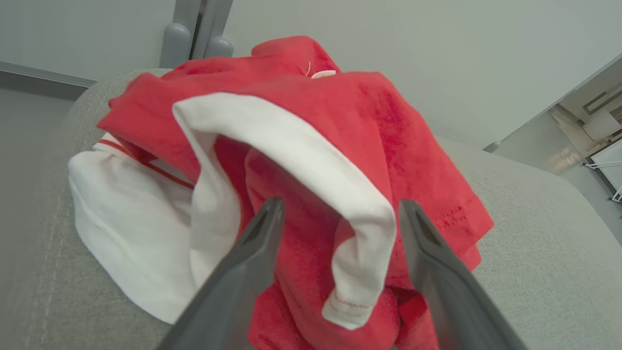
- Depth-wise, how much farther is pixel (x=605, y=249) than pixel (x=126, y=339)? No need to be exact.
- Depth-wise, pixel (x=605, y=249) exceeds pixel (x=126, y=339) by 40 centimetres.
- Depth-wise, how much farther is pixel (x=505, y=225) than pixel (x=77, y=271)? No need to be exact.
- Depth-wise, pixel (x=505, y=225) exceeds pixel (x=77, y=271) by 21 centimetres.
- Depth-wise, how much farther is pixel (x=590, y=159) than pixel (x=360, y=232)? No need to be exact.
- Depth-wise, pixel (x=590, y=159) exceeds pixel (x=360, y=232) by 281 centimetres.
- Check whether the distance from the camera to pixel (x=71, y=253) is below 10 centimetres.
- Nope.
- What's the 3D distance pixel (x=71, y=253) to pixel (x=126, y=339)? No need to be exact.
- The segment joining pixel (x=71, y=253) and pixel (x=126, y=339) has a length of 6 centimetres.
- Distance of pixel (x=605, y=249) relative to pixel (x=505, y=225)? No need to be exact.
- The segment joining pixel (x=505, y=225) and pixel (x=605, y=249) has a length of 40 centimetres.
